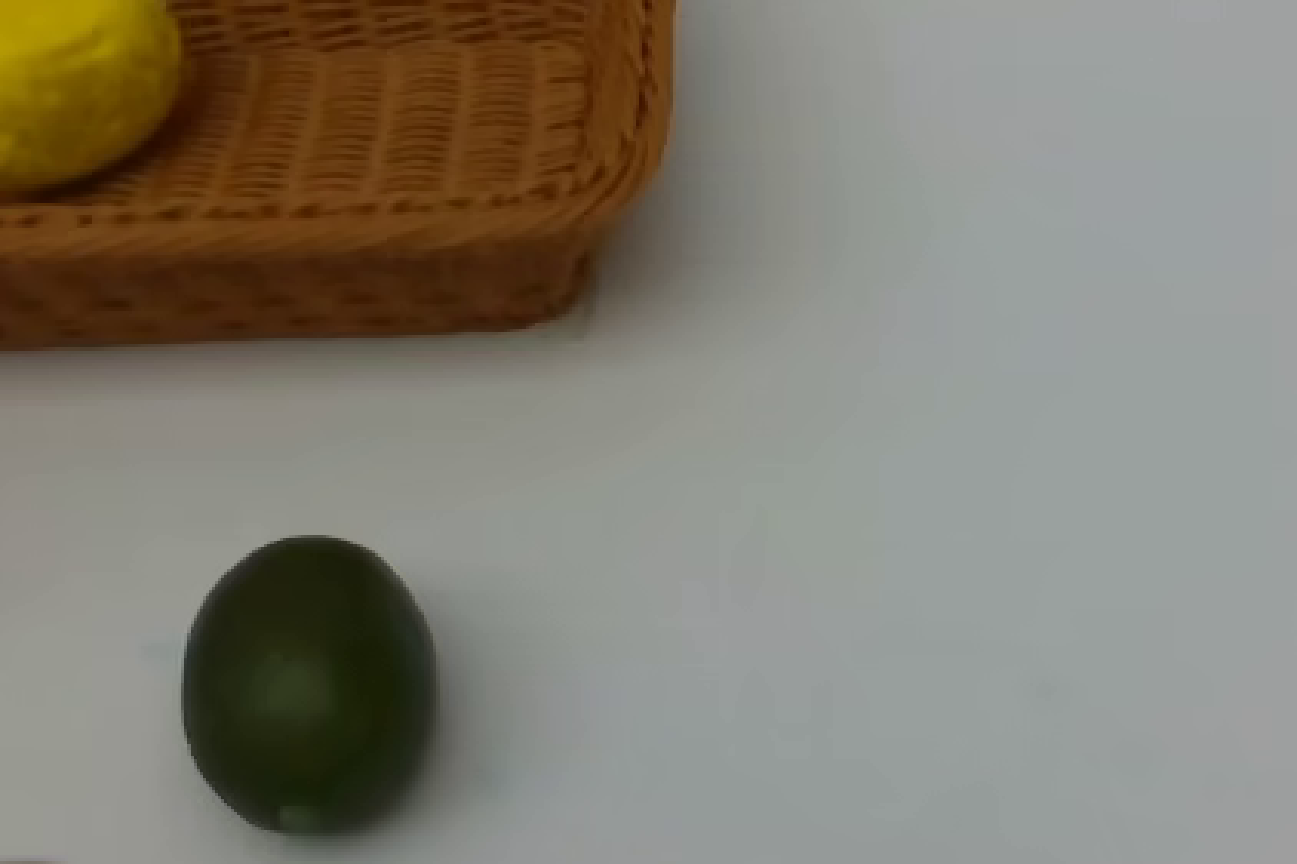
Prompt: How much is the width of the green avocado?
A) 162 mm B) 81 mm C) 114 mm D) 57 mm
Response: D) 57 mm

Prompt: Estimate how far from the lens the green avocado is.
A) 409 mm B) 965 mm C) 628 mm
Response: A) 409 mm

